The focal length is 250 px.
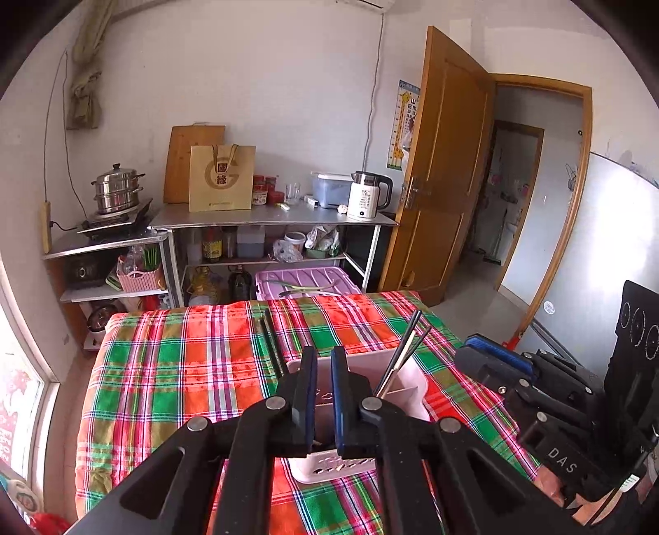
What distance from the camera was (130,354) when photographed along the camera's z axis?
350mm

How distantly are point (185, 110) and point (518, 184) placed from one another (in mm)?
4032

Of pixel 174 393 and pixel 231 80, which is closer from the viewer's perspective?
pixel 174 393

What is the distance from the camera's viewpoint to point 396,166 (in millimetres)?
1605

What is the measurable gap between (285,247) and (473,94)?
1596 mm

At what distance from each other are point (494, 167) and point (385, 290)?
2.803m

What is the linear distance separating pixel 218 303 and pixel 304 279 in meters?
0.546

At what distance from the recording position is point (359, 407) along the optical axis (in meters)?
0.078

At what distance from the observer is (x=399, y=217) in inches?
51.45

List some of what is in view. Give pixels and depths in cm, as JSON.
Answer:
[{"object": "pink holder", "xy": [408, 398], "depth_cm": 26.7}, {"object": "plaid table", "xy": [173, 371], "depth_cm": 35.4}]

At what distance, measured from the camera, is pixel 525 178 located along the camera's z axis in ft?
7.925

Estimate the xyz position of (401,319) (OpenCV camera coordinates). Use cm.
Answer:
(17.6, 7.5, 57.7)

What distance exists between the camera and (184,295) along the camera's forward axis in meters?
1.193

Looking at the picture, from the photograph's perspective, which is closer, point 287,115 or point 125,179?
point 125,179

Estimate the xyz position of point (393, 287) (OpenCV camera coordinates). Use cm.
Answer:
(42.8, -0.1, 158.5)

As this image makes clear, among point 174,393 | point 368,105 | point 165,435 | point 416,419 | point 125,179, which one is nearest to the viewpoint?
point 416,419

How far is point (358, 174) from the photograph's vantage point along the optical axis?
1134 mm

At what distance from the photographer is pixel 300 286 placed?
4.462ft
